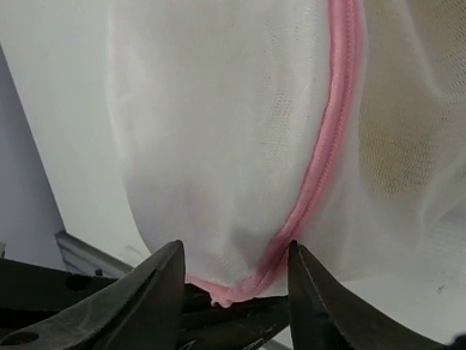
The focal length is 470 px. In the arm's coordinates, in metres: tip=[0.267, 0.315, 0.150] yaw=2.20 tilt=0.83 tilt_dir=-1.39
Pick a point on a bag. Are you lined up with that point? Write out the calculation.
Bag: at (326, 73)
Going straight down, the gripper lands at: (239, 252)
Gap right in the picture ~ 0.019 m
Gap up in the picture ~ 0.058 m
Picture right, in the arm's axes = (cos(yaw), sin(yaw)) = (cos(2.20), sin(2.20)) = (-0.589, 0.808)
Picture up, in the arm's axes = (-sin(yaw), cos(yaw)) = (-0.808, -0.589)
Move = gap right * picture right + gap up * picture up = 0.019 * (-0.589, 0.808) + 0.058 * (-0.808, -0.589) = (-0.058, -0.019) m
Goal = tip + move = (0.267, 0.315) + (-0.058, -0.019) = (0.209, 0.296) m
Length of the move = sqrt((-0.058)**2 + (-0.019)**2) = 0.061 m
Lined up (within 0.02 m)? 0.061 >= 0.02, so no
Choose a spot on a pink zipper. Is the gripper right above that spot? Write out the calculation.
Pink zipper: at (346, 25)
Going straight down, the gripper lands at: (239, 252)
Gap right in the picture ~ 0.021 m
Gap up in the picture ~ 0.070 m
Picture right, in the arm's axes = (cos(yaw), sin(yaw)) = (cos(2.20), sin(2.20)) = (-0.589, 0.808)
Picture up, in the arm's axes = (-sin(yaw), cos(yaw)) = (-0.808, -0.589)
Move = gap right * picture right + gap up * picture up = 0.021 * (-0.589, 0.808) + 0.070 * (-0.808, -0.589) = (-0.069, -0.024) m
Goal = tip + move = (0.267, 0.315) + (-0.069, -0.024) = (0.198, 0.291) m
Length of the move = sqrt((-0.069)**2 + (-0.024)**2) = 0.073 m
Lined up (within 0.02 m)? 0.073 >= 0.02, so no
